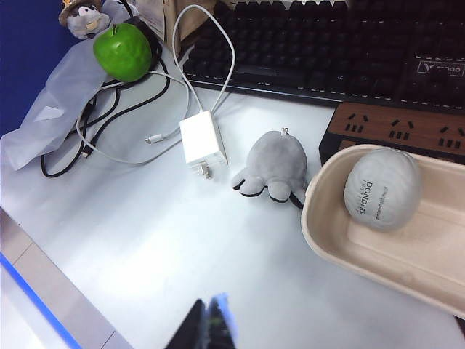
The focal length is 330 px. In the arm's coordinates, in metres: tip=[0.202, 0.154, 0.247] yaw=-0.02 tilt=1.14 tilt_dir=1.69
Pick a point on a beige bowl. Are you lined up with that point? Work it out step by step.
Beige bowl: pixel (436, 270)
Going straight down, the gripper lands: below the image
Offset right in the image ≈ 0.116 m
Offset up in the image ≈ 0.066 m
Image right, in the arm's axes = (cos(yaw), sin(yaw)) = (cos(-0.02), sin(-0.02)) = (1.000, -0.020)
Image up, in the arm's axes = (-sin(yaw), cos(yaw)) = (0.020, 1.000)
Move = offset right × image right + offset up × image up = 0.116 × (1.000, -0.020) + 0.066 × (0.020, 1.000) = (0.117, 0.064) m
Goal = tip + move = (0.202, 0.154) + (0.117, 0.064) = (0.319, 0.218) m
Length of the move = √(0.117² + 0.064²) = 0.133 m
Lined up (within 0.02 m)? 0.133 ≥ 0.02, so no
